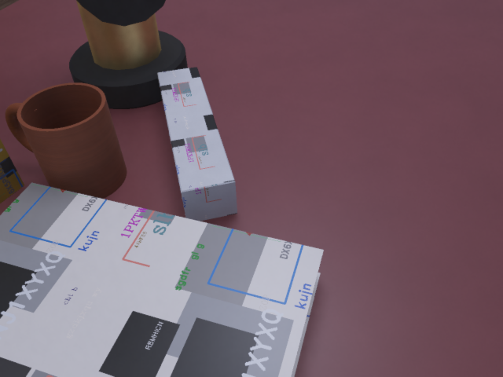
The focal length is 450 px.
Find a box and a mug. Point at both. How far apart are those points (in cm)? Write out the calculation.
Box: pixel (196, 147), depth ≈ 38.2 cm
Mug: pixel (75, 147), depth ≈ 35.0 cm
Difference in the image plane ≈ 9.1 cm
Depth difference = 38.2 − 35.0 = 3.2 cm
Distance = √(difference in the image plane² + depth difference²) = √(9.1² + 3.2²) = 9.6 cm
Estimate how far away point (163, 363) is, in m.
0.257
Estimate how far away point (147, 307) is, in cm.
28.4
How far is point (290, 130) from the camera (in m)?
0.458
